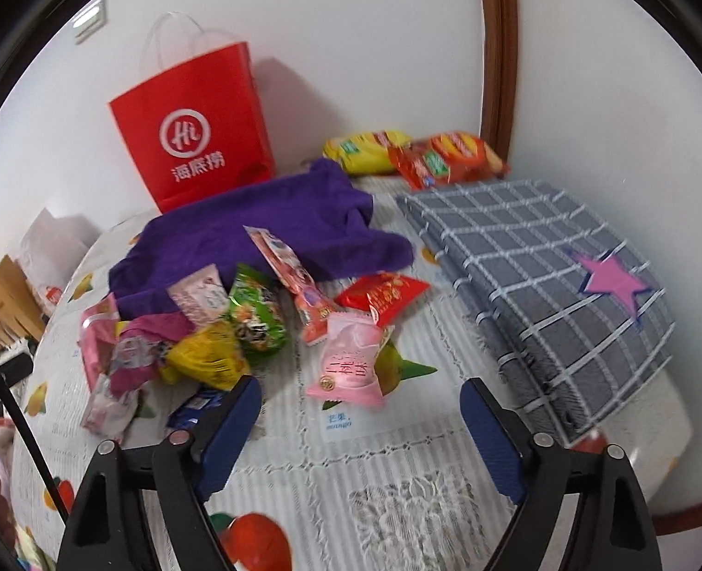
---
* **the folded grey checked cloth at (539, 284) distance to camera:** 21.3 cm
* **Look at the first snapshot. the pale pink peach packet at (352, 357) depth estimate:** 20.0 cm
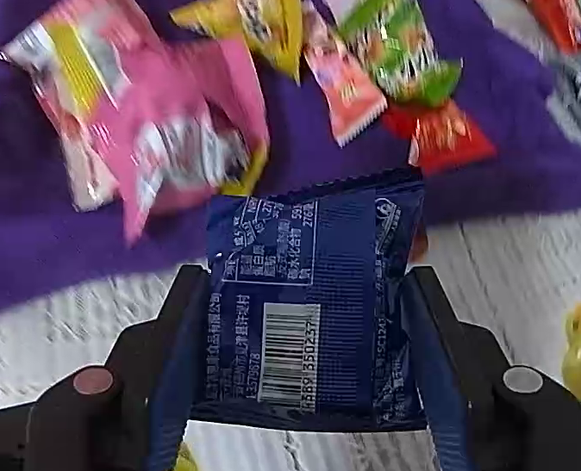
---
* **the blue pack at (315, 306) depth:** 11.2 cm
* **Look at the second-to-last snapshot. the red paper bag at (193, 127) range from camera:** 33.8 cm
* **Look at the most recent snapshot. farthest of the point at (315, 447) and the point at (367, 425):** The point at (315, 447)
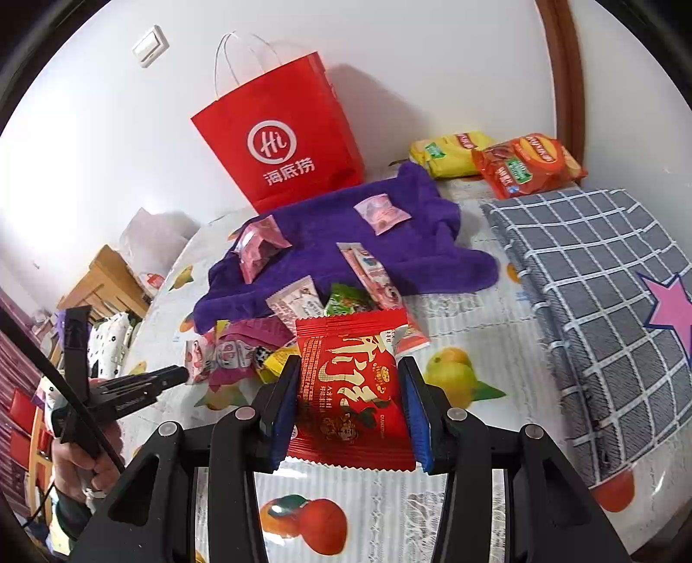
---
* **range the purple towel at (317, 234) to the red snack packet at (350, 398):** 34.4 cm
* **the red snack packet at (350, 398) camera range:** 9.6 cm
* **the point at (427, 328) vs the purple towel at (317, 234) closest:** The point at (427, 328)
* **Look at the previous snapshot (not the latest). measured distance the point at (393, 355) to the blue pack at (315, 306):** 2.0 cm
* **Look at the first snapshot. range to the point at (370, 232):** 27.0 cm
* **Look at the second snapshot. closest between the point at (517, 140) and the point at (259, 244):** The point at (259, 244)
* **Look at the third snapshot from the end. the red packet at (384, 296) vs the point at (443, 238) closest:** The red packet at (384, 296)
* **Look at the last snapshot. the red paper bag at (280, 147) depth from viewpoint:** 38.4 cm
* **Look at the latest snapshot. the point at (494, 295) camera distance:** 24.2 cm
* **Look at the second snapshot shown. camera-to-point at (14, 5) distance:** 26.9 cm
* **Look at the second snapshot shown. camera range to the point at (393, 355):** 10.9 cm
